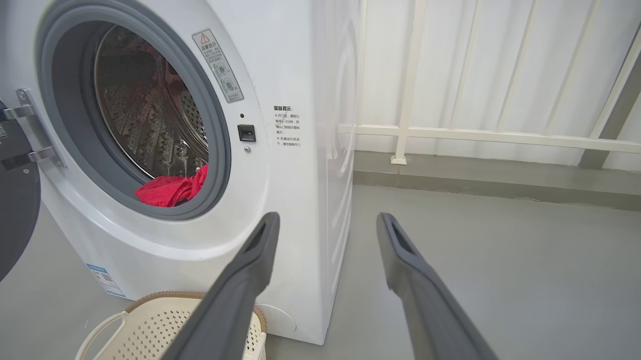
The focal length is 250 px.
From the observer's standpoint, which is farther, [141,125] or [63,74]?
[141,125]

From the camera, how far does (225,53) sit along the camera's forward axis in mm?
266

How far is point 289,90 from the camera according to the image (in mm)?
252

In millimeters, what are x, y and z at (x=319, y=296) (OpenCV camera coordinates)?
(3, 194, 402)

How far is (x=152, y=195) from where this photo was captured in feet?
1.400

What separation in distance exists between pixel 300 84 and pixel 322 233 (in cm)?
21.0

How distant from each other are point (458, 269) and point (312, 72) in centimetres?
66.6

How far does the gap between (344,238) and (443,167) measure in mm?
625

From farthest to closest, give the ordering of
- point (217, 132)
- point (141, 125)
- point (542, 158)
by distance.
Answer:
point (542, 158), point (141, 125), point (217, 132)

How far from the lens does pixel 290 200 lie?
0.321 meters

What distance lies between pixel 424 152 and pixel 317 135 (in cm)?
98.8

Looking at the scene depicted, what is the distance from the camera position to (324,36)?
254 millimetres

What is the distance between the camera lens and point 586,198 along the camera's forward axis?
0.847 meters

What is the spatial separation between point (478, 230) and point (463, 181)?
0.229m

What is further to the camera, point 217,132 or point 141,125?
point 141,125

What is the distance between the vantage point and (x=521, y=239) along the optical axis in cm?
73.2

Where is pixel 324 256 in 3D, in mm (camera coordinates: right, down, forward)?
(11, 125, 391)

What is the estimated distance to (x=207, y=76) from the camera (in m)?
0.288

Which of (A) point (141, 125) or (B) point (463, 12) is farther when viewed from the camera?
(B) point (463, 12)

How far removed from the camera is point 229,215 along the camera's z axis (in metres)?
0.385

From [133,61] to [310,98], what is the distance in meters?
0.526

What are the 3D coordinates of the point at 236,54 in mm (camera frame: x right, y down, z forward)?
(-88, -134, 260)

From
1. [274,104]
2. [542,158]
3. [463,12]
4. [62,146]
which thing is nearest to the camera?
[274,104]
